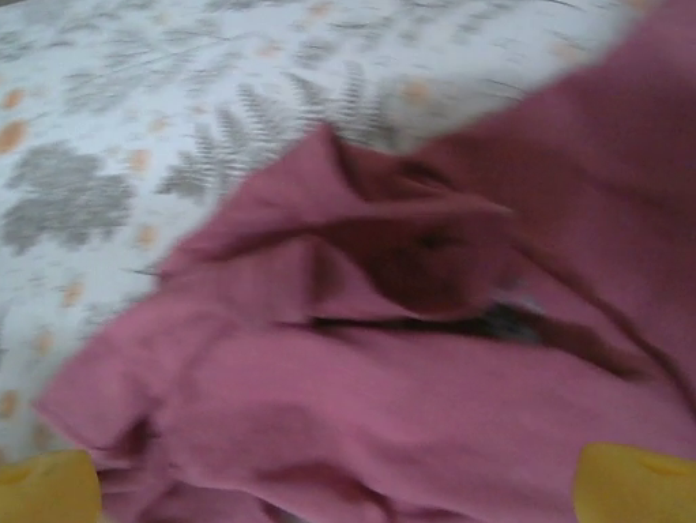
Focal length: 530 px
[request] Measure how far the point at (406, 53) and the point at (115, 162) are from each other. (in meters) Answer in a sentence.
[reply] The estimated distance from the point at (115, 162) to the point at (406, 53) is 0.205 meters.
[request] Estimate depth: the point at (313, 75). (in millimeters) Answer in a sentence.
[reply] The distance from the camera to the point at (313, 75) is 322 millimeters.
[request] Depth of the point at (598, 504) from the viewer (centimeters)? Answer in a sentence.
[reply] The distance from the camera to the point at (598, 504) is 8.7 centimeters.
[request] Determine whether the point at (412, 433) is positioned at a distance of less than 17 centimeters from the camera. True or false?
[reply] False
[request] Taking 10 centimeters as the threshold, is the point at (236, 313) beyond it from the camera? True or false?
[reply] True
